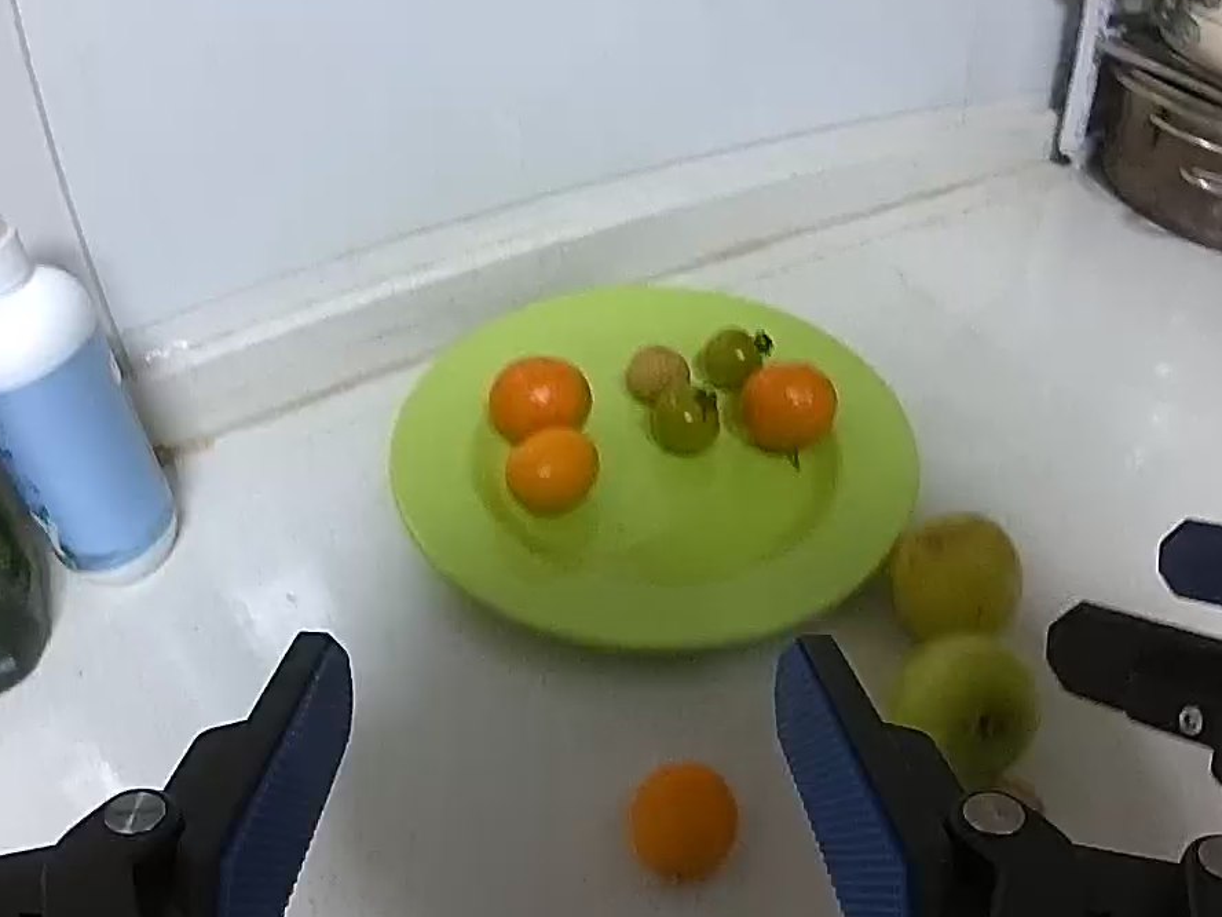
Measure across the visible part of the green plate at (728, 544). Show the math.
Real span ~ 21.9 cm
Opposite edges: (391, 448), (916, 490)
Span in pixels = sqrt((916 - 391)**2 + (490 - 448)**2) = 527 px
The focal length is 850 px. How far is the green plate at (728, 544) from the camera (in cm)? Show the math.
Distance from the camera = focal length * real span / span in pixels = 850 * 21.9 / 527 = 35.3 cm
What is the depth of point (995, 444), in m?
0.367
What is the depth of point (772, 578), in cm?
30.1
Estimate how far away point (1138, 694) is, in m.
0.120
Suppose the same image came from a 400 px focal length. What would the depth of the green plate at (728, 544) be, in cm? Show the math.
Distance from the camera = focal length * real span / span in pixels = 400 * 21.9 / 527 = 16.6 cm
